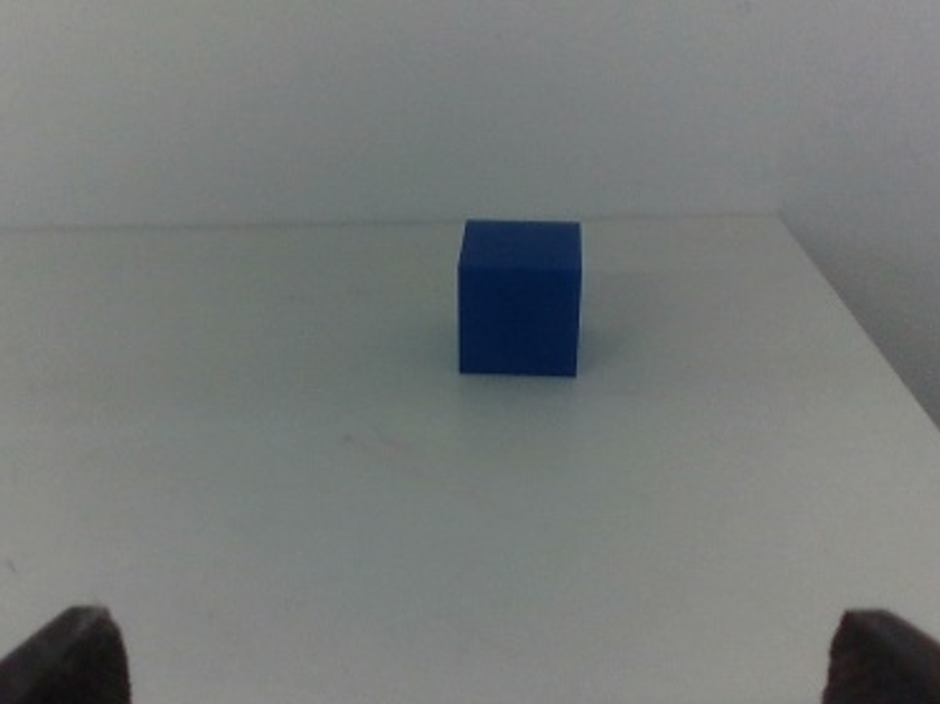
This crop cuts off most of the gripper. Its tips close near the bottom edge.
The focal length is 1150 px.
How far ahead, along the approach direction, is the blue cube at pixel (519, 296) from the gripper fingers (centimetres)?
35.3
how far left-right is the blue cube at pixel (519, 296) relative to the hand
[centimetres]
right by 3.5
